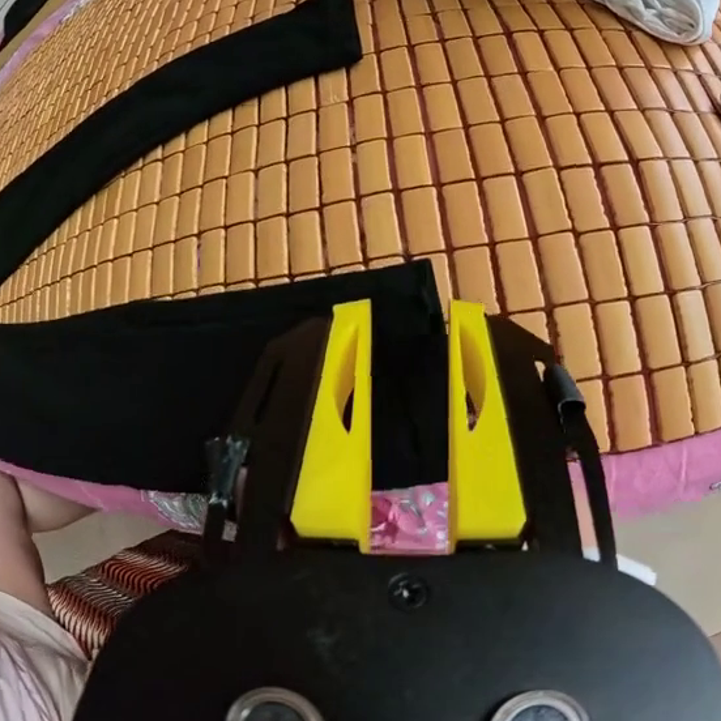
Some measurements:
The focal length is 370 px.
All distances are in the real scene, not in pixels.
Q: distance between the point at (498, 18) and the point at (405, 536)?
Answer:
Approximately 0.369 meters.
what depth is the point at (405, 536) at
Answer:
Approximately 0.212 meters.
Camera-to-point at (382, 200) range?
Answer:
Somewhere near 0.205 meters.
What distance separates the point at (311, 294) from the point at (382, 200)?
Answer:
Roughly 0.070 meters.
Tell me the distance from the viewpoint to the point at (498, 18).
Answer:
Roughly 0.183 meters.
